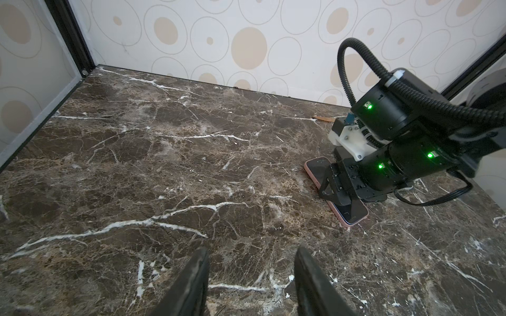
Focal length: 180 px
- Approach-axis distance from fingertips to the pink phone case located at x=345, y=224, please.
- Measured along the approach axis, the fingertips are short of the pink phone case located at x=345, y=224 by 18.2 cm.
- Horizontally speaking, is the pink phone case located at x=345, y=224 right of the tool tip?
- yes
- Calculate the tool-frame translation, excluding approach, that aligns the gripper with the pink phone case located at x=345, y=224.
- To line the gripper up with the pink phone case located at x=345, y=224 in its own frame, it should move 18.1 cm to the right and 16.6 cm down.
